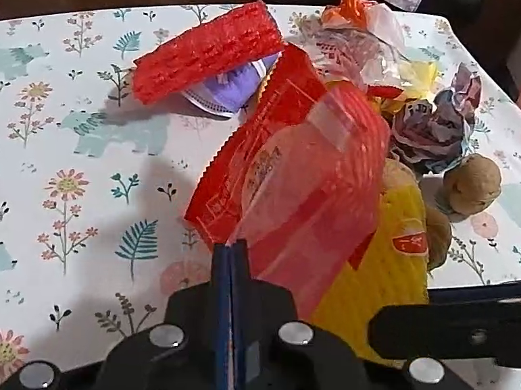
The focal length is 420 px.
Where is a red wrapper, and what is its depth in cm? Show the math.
Position in the image: (246, 34)
Edges: (132, 80), (275, 23)
Size in the image = sqrt((275 - 132)^2 + (80 - 23)^2) = 154 px
True size ≈ 9.0 cm
Depth = focal length * true size / size in the image = 420 * 9.0 / 154 = 24.5 cm
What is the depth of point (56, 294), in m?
0.163
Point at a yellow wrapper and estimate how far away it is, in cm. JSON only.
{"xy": [393, 272], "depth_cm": 15.1}
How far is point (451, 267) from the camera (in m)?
0.200
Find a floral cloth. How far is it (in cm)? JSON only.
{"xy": [17, 229], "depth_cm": 18.2}
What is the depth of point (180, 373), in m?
0.072
